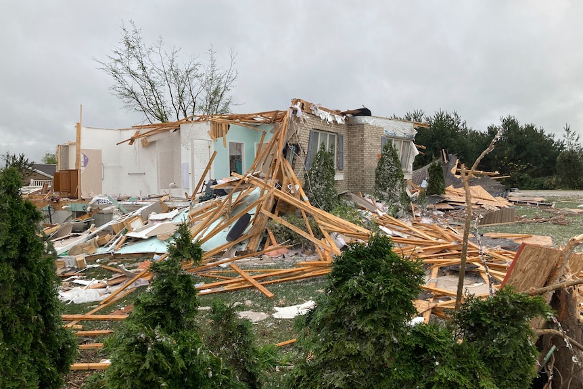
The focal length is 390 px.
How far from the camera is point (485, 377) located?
1.84 m

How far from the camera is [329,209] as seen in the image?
11188 mm

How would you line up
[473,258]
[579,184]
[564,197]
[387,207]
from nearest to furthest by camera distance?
[473,258] < [387,207] < [564,197] < [579,184]

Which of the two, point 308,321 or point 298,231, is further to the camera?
point 298,231

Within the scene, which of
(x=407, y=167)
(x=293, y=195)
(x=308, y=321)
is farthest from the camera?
(x=407, y=167)

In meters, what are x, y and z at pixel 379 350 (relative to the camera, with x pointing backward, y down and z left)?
(-2.05, 0.83, -0.47)

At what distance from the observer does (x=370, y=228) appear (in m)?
9.23

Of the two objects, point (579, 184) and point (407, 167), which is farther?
point (579, 184)

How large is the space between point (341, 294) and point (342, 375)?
1.34 ft

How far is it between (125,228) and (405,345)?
9970 mm

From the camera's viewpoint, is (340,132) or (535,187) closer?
(340,132)

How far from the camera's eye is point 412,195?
16469mm

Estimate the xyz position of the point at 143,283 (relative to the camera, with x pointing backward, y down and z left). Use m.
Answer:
(-7.09, 1.64, 2.73)

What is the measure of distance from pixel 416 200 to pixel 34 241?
14592 mm

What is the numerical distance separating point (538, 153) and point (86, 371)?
4101 centimetres

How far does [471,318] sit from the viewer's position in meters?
2.11

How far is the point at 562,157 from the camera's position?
3269 centimetres

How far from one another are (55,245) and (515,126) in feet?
131

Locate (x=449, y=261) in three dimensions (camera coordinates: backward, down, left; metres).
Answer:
(-6.78, 1.18, -2.78)

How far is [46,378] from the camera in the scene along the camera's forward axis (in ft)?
9.41

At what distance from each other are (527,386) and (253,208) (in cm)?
863

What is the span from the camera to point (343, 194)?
13727 millimetres

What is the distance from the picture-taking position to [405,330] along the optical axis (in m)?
2.08
